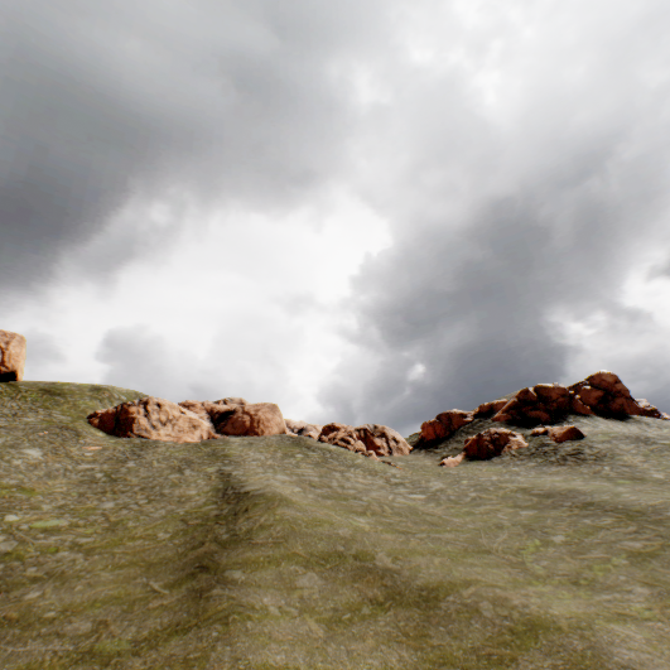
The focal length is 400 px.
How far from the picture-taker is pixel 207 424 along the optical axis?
177 feet

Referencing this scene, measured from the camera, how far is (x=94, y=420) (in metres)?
52.7

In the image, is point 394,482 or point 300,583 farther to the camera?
point 394,482

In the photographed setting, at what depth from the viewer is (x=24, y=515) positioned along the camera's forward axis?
23981 millimetres

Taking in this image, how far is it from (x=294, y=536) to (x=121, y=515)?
12566mm

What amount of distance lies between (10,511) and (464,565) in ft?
83.8

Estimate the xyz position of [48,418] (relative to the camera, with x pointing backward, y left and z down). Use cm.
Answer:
(-5161, 3586, 1050)

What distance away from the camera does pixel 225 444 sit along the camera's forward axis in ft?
148

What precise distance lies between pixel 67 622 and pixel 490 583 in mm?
13991

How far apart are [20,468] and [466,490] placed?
113ft

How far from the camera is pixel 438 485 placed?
3357 centimetres

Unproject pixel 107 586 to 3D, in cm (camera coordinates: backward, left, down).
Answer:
(-1559, 848, 942)

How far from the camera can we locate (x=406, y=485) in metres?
33.5

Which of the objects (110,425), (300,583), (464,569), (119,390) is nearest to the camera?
(300,583)

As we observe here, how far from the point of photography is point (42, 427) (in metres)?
45.8

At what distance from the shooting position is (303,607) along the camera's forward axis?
13.4m

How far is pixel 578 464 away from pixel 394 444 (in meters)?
24.5

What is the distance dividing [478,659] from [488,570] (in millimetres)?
5636

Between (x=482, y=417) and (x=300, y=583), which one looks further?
(x=482, y=417)

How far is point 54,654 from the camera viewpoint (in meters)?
11.7

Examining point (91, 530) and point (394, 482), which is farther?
point (394, 482)

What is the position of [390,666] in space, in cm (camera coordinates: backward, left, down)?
(-1066, -144, 854)

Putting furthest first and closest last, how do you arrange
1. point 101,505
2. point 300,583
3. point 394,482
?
point 394,482, point 101,505, point 300,583
